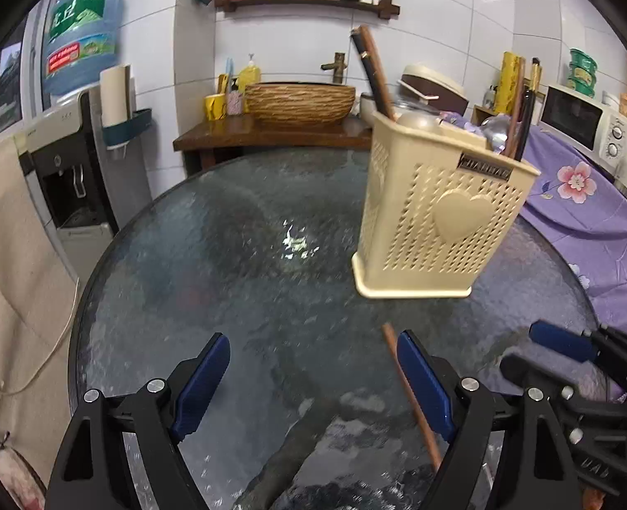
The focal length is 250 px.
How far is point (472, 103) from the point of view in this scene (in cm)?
95.9

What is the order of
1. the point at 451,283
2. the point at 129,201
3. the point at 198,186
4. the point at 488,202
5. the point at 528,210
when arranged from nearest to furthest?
1. the point at 488,202
2. the point at 451,283
3. the point at 198,186
4. the point at 528,210
5. the point at 129,201

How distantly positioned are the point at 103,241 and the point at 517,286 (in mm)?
1008

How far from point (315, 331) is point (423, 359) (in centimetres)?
13.0

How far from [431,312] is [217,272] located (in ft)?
0.722

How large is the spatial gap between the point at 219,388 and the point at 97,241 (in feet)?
2.568

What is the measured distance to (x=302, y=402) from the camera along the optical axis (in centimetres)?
15.8

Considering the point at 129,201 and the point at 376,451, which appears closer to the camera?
the point at 376,451

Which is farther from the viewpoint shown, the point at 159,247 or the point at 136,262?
the point at 159,247

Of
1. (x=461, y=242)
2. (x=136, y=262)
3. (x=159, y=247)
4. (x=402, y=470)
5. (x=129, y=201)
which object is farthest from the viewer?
(x=129, y=201)

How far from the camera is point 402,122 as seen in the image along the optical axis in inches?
5.55

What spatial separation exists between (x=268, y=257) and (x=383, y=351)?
6.03 inches

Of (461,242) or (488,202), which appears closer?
(488,202)

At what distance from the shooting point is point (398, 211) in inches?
6.72

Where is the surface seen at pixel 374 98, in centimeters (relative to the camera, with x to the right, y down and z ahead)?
(4.8, -12.3, 16.7)

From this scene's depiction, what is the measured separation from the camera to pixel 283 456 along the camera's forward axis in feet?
0.416

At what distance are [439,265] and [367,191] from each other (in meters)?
0.093

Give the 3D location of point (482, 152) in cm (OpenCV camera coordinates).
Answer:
(11.3, -7.0, 13.3)

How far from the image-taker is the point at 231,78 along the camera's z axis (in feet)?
2.809

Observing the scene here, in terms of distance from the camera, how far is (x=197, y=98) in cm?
76.0

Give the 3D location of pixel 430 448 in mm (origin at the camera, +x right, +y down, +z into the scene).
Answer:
(85, 138, 128)

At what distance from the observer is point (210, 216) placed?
0.327m

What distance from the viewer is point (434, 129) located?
135mm
